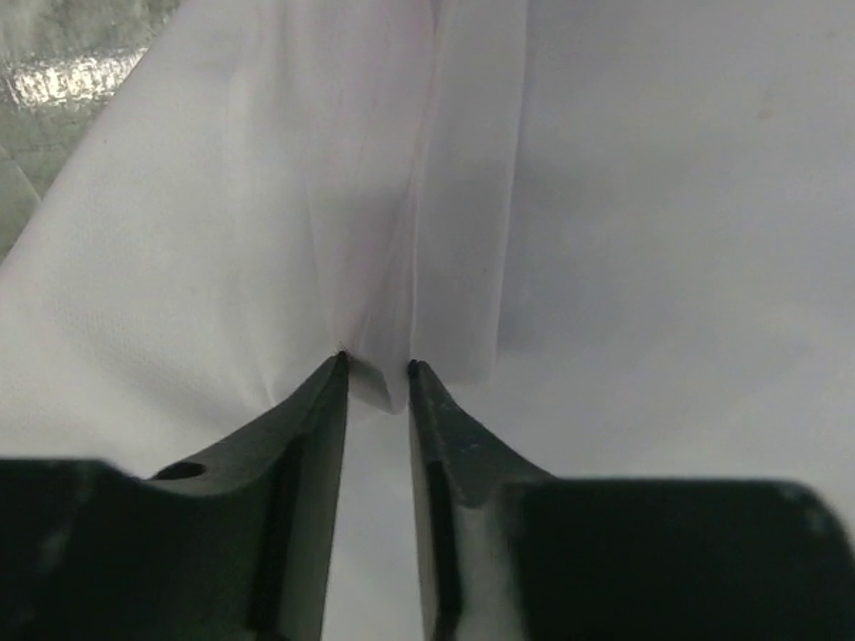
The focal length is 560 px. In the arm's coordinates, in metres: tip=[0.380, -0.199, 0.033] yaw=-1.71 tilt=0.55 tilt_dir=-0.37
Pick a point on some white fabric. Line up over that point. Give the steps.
White fabric: pixel (290, 191)
Spot straight below the gripper: (372, 341)
Gap right in the picture ≈ -0.022 m
Gap up in the picture ≈ 0.045 m
Picture right, in the arm's axes = (cos(yaw), sin(yaw)) = (cos(-1.71), sin(-1.71)) = (-0.139, -0.990)
Picture up, in the arm's axes = (-sin(yaw), cos(yaw)) = (0.990, -0.139)
Move = gap right × picture right + gap up × picture up = -0.022 × (-0.139, -0.990) + 0.045 × (0.990, -0.139) = (0.048, 0.016) m
Goal = tip + move = (0.380, -0.199) + (0.048, 0.016) = (0.428, -0.183) m
Length of the move = √(0.048² + 0.016²) = 0.051 m
Lined up to begin with (within 0.02 m)? 0.051 ≥ 0.02, so no
